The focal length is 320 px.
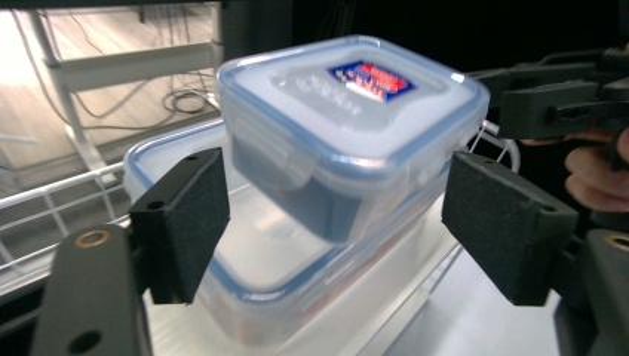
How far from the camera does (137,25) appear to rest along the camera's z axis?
8.421 feet

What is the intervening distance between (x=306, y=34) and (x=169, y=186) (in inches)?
68.70

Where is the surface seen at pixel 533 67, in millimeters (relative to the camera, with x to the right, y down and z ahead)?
(144, -72, 208)

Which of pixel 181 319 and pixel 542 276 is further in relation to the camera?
pixel 181 319

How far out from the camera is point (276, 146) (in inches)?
4.84

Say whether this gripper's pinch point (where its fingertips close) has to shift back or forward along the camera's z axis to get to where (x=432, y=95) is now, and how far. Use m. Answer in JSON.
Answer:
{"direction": "forward", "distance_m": 0.039}

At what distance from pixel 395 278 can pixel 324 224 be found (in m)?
0.110

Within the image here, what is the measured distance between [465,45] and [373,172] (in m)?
1.254

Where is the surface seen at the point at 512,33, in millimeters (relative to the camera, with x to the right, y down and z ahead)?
(632, -456, 1009)

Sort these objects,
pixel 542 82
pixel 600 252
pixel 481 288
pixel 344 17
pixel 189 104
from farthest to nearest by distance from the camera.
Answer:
pixel 189 104 > pixel 344 17 > pixel 481 288 > pixel 542 82 > pixel 600 252

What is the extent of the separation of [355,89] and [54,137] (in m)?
1.868

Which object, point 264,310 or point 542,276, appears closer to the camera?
point 542,276

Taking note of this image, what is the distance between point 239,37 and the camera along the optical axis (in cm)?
162.7

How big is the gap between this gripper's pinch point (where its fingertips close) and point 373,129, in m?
0.029

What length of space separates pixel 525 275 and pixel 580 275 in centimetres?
1.1

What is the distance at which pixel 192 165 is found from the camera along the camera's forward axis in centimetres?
9.2

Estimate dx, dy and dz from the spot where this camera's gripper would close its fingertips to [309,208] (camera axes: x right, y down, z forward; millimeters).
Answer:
(-12, 6, 14)

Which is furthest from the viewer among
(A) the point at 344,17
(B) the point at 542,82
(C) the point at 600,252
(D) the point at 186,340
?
(A) the point at 344,17

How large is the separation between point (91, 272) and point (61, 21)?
321.5cm

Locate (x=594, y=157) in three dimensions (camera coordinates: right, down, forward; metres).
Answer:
(0.186, -0.013, 0.211)

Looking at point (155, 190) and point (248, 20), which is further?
point (248, 20)

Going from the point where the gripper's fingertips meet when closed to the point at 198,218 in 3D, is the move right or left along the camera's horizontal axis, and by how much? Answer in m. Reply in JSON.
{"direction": "left", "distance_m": 0.041}

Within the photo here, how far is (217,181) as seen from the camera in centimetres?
9.9

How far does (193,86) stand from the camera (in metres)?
2.069

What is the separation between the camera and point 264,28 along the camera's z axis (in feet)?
5.436

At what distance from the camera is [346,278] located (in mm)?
169

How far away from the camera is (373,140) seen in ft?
0.383
